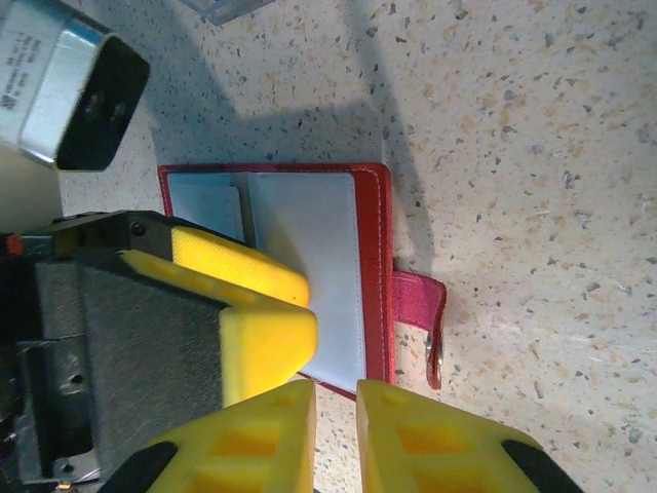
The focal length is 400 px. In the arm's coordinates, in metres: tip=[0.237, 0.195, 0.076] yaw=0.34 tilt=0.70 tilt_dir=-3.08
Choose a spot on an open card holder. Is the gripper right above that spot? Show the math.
Open card holder: at (318, 231)
Going straight down, the gripper lands at: (456, 304)
Error right in the image: about -0.056 m
Error up in the image: about 0.021 m
Image right, in the arm's axes = (cos(yaw), sin(yaw)) = (cos(0.34), sin(0.34)) = (0.943, 0.333)
Image up, in the arm's axes = (-sin(yaw), cos(yaw)) = (-0.333, 0.943)
Move = error right * image right + error up * image up = -0.056 * (0.943, 0.333) + 0.021 * (-0.333, 0.943) = (-0.060, 0.001) m
Target = tip + move = (0.237, 0.195) + (-0.060, 0.001) = (0.177, 0.196) m
Distance to move = sqrt((-0.060)^2 + 0.001^2) = 0.060 m
Lined up (within 0.02 m)? 0.060 >= 0.02, so no
